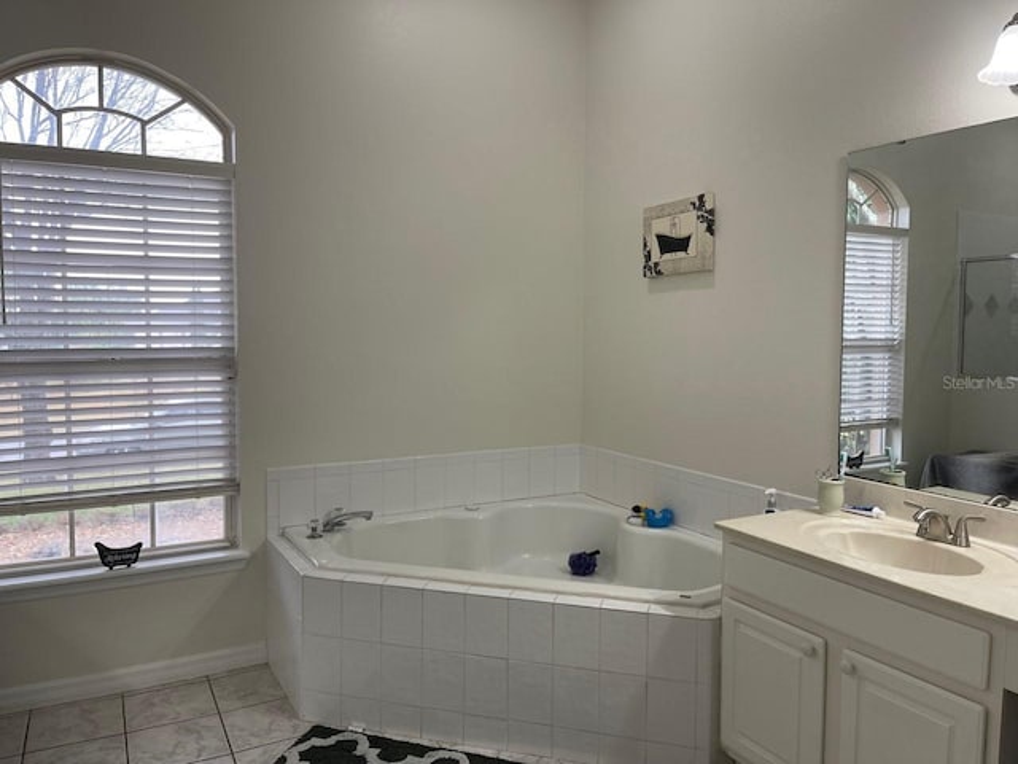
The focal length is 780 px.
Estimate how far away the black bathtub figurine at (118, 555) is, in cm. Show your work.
Endpoints: (94, 546), (142, 547)
Real span ≈ 18.6 cm
Span in pixels = √((142 − 94)² + (547 − 546)²) = 48 px
Distance from the camera = focal length × real span / span in pixels = 780 × 18.6 / 48 = 302.3 cm
